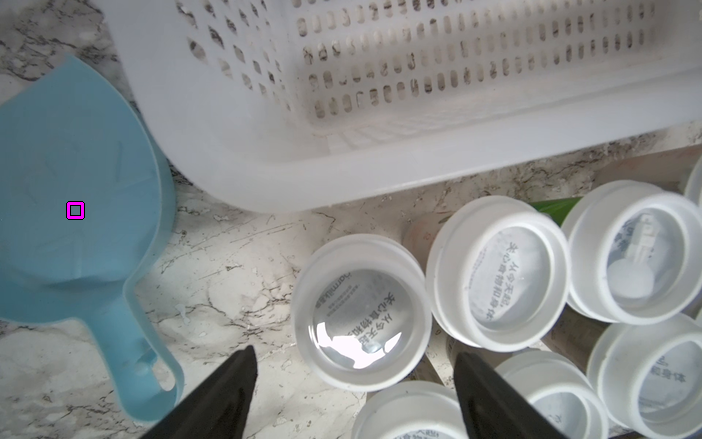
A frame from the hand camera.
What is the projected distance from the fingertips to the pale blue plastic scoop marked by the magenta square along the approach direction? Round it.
Around 0.09 m
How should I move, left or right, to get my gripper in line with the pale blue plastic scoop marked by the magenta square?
Left
